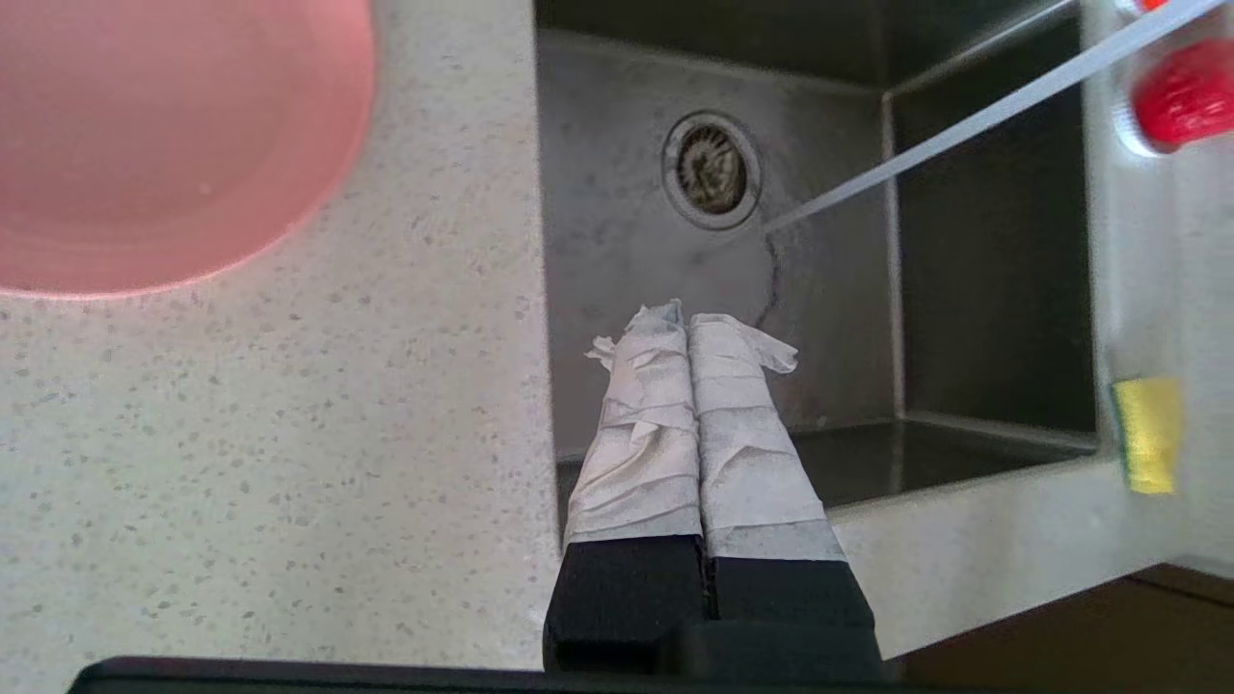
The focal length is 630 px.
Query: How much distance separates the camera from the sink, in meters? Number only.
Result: 0.58
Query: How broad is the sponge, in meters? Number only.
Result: 0.05
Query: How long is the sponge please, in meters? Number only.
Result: 0.10
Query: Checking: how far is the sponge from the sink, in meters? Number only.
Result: 0.48
